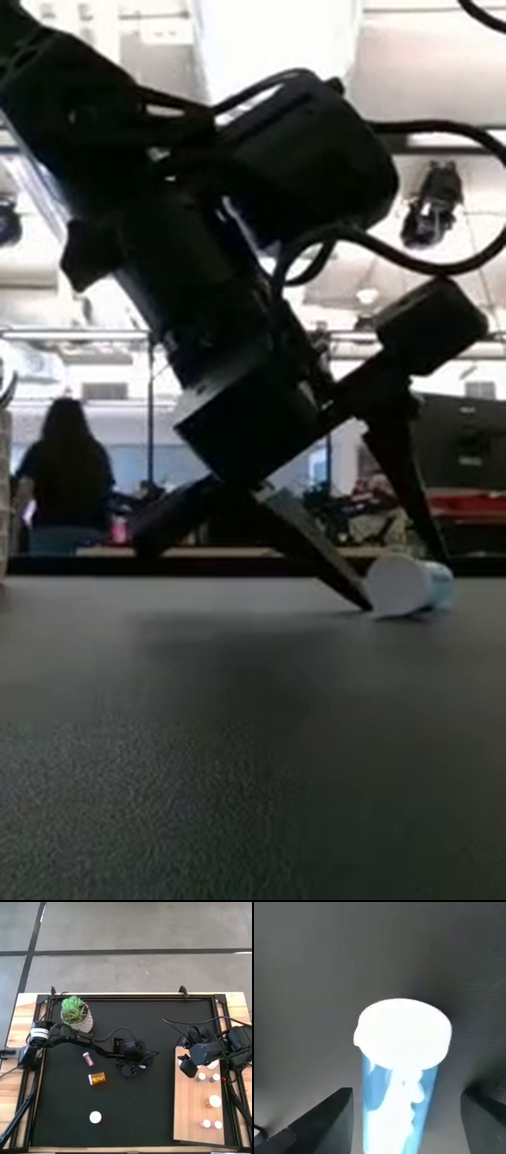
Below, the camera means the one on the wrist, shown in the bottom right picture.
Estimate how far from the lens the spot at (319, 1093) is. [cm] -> 15.5 cm
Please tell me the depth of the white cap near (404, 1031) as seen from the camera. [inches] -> 3.6 in
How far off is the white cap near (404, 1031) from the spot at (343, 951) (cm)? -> 3.6 cm
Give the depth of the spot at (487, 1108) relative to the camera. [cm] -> 8.6 cm
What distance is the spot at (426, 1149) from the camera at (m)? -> 0.128 m
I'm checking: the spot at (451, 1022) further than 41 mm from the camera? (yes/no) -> Yes
